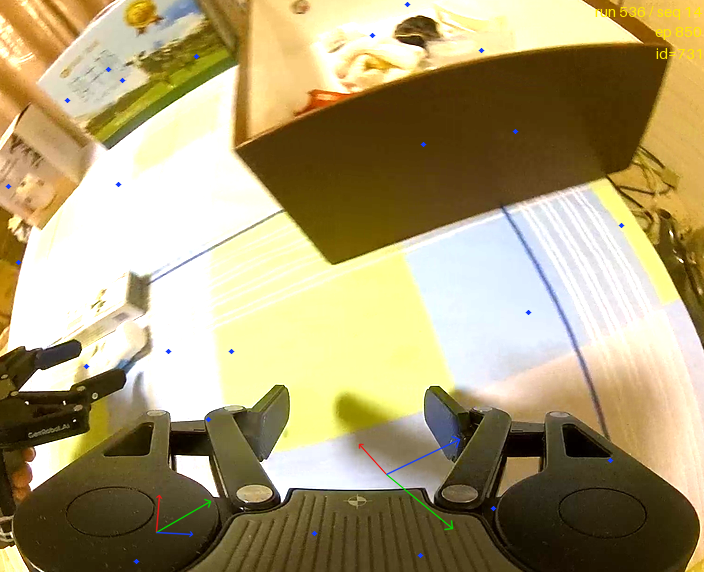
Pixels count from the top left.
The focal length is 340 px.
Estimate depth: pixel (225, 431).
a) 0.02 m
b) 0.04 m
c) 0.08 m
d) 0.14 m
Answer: c)
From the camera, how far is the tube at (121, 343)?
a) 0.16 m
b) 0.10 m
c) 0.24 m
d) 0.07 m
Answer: c)
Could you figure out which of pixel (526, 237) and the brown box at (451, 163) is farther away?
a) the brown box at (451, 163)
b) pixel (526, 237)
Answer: b)
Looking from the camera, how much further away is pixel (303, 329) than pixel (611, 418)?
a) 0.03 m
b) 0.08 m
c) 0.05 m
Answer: b)
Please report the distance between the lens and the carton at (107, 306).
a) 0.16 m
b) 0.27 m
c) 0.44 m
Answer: b)
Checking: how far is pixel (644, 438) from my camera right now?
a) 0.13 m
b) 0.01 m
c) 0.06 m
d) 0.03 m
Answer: a)
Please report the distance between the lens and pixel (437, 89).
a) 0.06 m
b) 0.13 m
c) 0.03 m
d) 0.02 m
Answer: b)
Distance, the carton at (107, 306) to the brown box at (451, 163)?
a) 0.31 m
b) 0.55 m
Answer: a)
